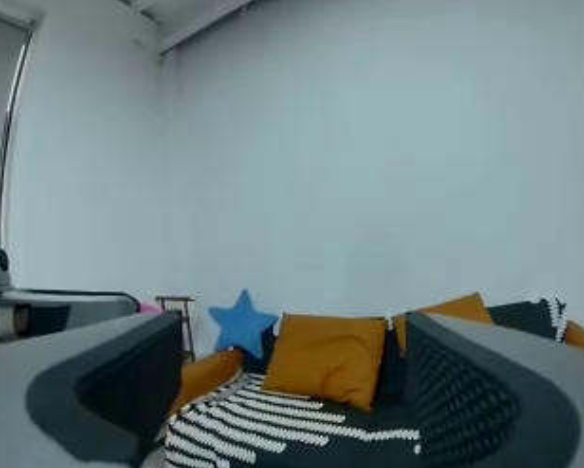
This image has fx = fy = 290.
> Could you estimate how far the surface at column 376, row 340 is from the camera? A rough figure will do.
I'd say 1.2 m.
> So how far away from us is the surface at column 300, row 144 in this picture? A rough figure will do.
I'd say 1.5 m.
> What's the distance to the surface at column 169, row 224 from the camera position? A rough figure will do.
That's 2.0 m.
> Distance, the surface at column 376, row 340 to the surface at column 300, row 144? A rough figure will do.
Estimated: 1.0 m.
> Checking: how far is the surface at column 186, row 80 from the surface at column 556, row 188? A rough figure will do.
My estimate is 2.4 m.
